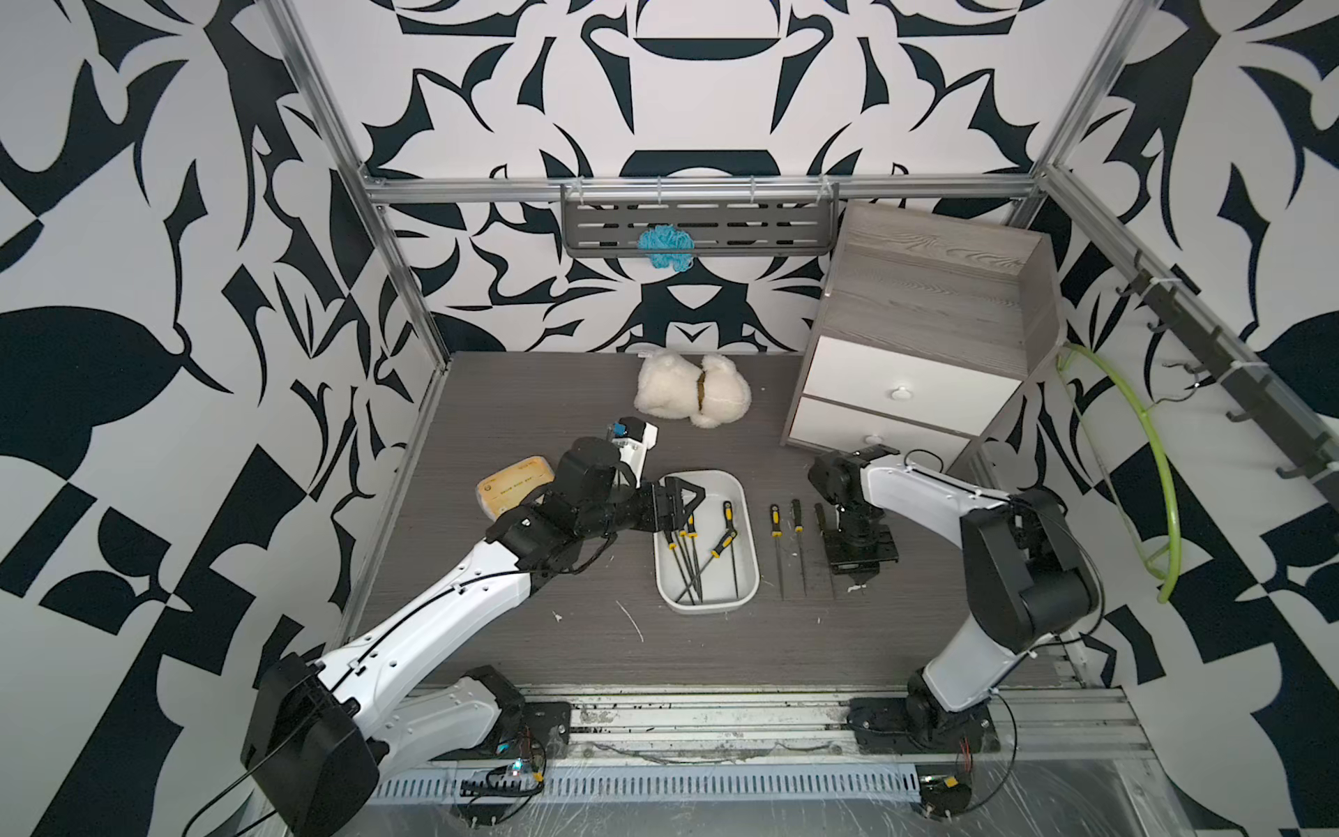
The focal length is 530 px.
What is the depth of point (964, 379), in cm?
78.8
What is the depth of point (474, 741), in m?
0.616
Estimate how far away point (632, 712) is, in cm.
77.4
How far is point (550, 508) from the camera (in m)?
0.592
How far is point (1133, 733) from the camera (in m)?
0.761
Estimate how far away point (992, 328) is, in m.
0.836
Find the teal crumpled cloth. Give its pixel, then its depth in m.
(664, 245), 0.925 m
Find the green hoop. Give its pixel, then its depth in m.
(1170, 589), 0.658 m
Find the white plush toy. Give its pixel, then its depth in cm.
(712, 393), 105.0 cm
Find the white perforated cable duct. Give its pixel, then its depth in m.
(851, 779), 0.719 m
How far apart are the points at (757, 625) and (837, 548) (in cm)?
17.9
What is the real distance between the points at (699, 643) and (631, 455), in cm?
35.1
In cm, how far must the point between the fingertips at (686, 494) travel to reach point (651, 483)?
11.3
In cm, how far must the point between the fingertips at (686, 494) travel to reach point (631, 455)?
11.5
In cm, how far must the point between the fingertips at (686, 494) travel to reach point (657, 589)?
17.6
